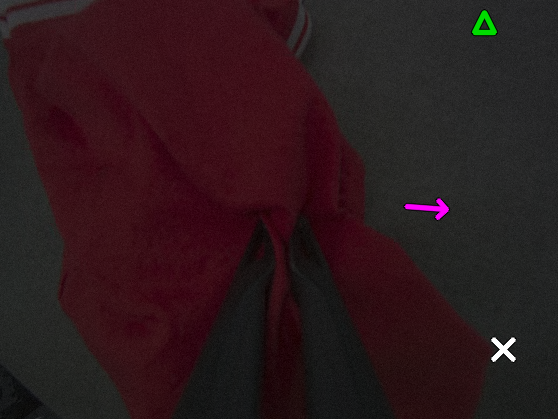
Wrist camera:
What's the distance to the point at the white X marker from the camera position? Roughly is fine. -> Maybe 12 cm.
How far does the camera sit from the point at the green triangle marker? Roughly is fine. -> Maybe 15 cm.
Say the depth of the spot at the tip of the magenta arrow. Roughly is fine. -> Around 13 cm.
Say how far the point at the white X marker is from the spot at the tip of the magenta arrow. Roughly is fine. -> Around 6 cm, point to point.
